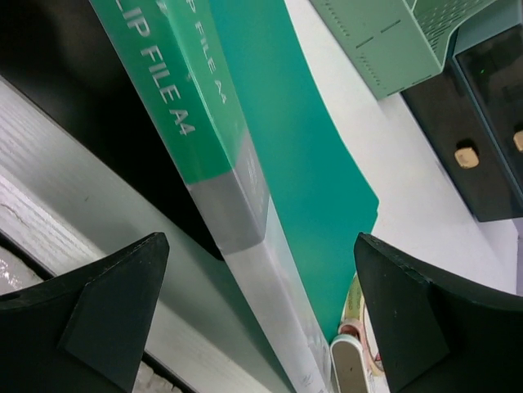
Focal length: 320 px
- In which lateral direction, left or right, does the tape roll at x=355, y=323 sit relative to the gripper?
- Going by the photo, right.
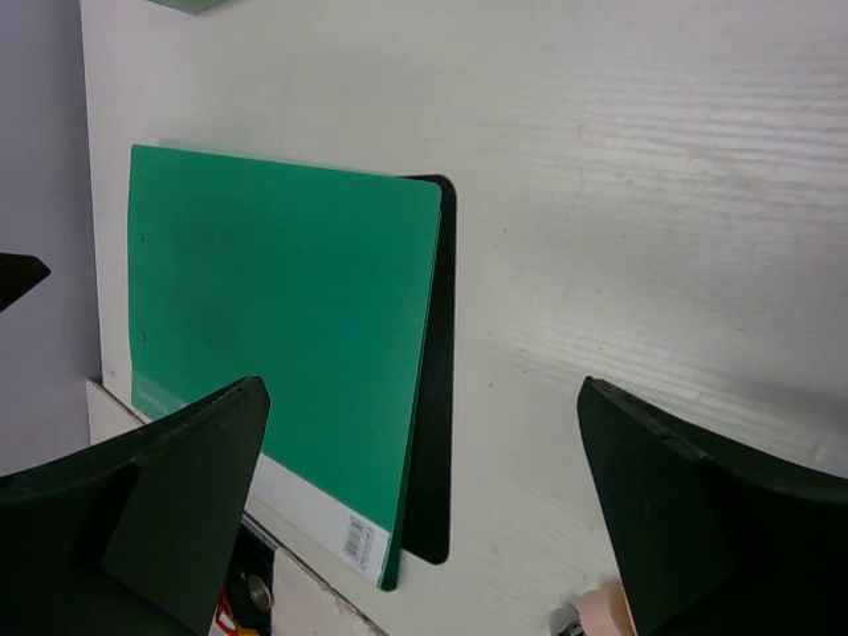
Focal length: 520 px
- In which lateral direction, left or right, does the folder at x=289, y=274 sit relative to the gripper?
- Going by the photo, left.
